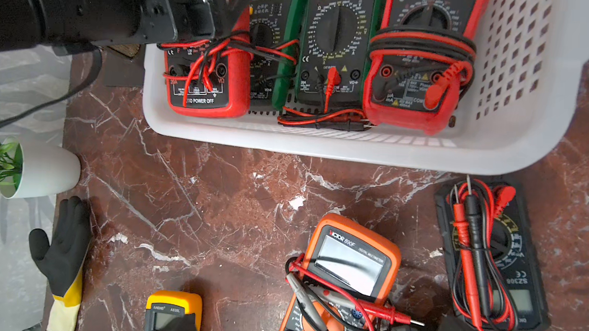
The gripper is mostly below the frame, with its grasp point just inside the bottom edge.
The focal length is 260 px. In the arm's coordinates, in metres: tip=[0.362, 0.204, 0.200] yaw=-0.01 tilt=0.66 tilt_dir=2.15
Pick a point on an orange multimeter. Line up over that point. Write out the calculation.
Orange multimeter: at (352, 256)
Where the gripper would land: (380, 255)
Error right in the picture ≈ -0.026 m
Error up in the picture ≈ -0.003 m
Picture right, in the arm's axes = (cos(yaw), sin(yaw)) = (cos(-0.01), sin(-0.01)) = (1.000, -0.010)
Picture up, in the arm's axes = (-sin(yaw), cos(yaw)) = (0.010, 1.000)
Move = error right × picture right + error up × picture up = -0.026 × (1.000, -0.010) + (-0.003) × (0.010, 1.000) = (-0.026, -0.003) m
Target = tip + move = (0.362, 0.204) + (-0.026, -0.003) = (0.336, 0.201) m
Length of the move = √((-0.026)² + (-0.003)²) = 0.026 m
Lined up to begin with (within 0.02 m)? 0.026 ≥ 0.02, so no
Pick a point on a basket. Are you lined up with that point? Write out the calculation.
Basket: at (538, 28)
Where the gripper would land: (380, 255)
Error right in the picture ≈ 0.105 m
Error up in the picture ≈ 0.146 m
Picture right, in the arm's axes = (cos(yaw), sin(yaw)) = (cos(-0.01), sin(-0.01)) = (1.000, -0.010)
Picture up, in the arm's axes = (-sin(yaw), cos(yaw)) = (0.010, 1.000)
Move = error right × picture right + error up × picture up = 0.105 × (1.000, -0.010) + 0.146 × (0.010, 1.000) = (0.106, 0.145) m
Target = tip + move = (0.362, 0.204) + (0.106, 0.145) = (0.468, 0.349) m
Length of the move = √(0.106² + 0.145²) = 0.180 m
Lined up (within 0.02 m)? 0.180 ≥ 0.02, so no
